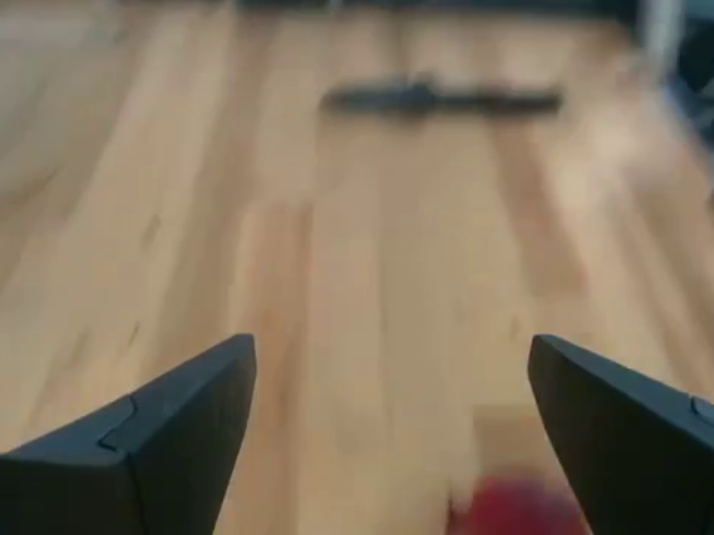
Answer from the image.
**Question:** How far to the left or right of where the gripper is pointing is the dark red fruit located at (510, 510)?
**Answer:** right by 61 millimetres

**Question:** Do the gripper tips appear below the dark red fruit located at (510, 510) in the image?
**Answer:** no

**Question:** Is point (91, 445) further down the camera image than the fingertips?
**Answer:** yes

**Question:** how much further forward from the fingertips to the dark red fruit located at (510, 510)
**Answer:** 75 millimetres

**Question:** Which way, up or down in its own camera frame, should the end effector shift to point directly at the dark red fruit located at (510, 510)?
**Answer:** down

